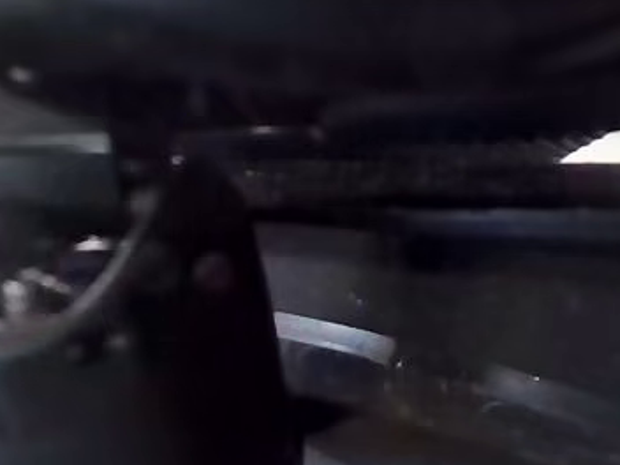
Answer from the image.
[request] Distance, the point at (51,201) to the point at (111,34), in cm? Digits only.
[reply] 2
[request] Distance, the point at (501,155) to the point at (582,448), in cm? Digits only.
[reply] 4
[request] Distance, the point at (106,273) to the point at (617,409), in cm? Digits only.
[reply] 6
[request] Say the depth of the point at (501,155). Answer in cm. Digits only.
[reply] 7
[request] So how far away from us is the point at (111,34) in this picture, in cm? Digits only.
[reply] 6
[request] How far is the point at (51,201) from me, looking through this camera, in cm? Digits only.
[reply] 6
[request] From this vantage point, how far off is the point at (529,430), in cm? Digits only.
[reply] 7
